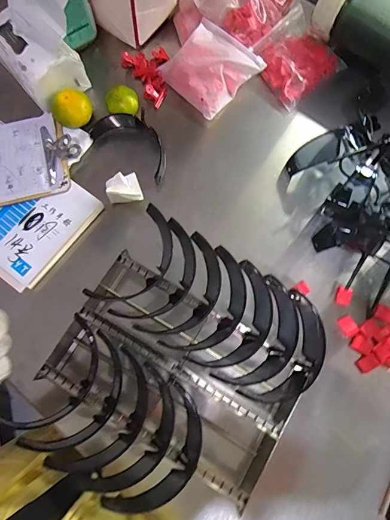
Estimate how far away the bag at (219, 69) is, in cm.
61.6
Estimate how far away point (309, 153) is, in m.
0.559
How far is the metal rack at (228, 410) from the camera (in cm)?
46.8
